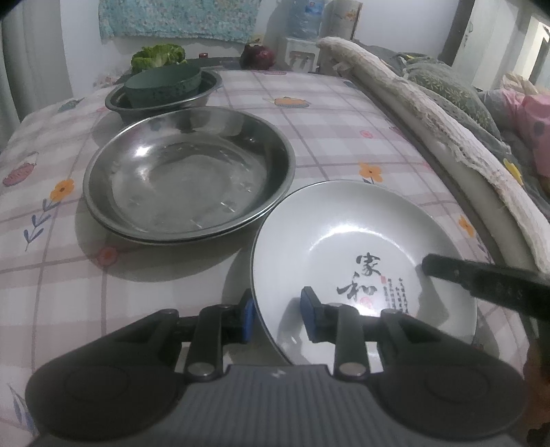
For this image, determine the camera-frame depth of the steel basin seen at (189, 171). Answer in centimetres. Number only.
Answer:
24.9
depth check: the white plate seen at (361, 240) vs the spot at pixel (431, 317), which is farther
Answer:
white plate seen at (361, 240)
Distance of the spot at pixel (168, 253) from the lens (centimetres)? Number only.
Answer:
19.2
